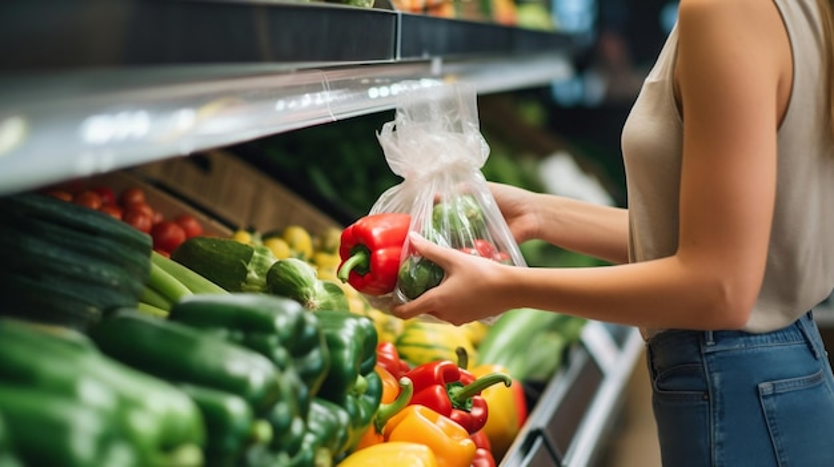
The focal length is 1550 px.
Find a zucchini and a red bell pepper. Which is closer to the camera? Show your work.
Zucchini: pixel (87, 244), depth ~ 133.4 cm
Red bell pepper: pixel (453, 391), depth ~ 171.9 cm
Depths: 133.4 < 171.9
Answer: zucchini
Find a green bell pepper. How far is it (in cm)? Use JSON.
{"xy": [189, 357], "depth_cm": 116.0}
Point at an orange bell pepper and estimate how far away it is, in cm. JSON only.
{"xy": [502, 410], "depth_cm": 185.1}
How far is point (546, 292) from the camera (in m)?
1.46
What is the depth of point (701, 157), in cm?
138.1
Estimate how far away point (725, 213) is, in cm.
137.6
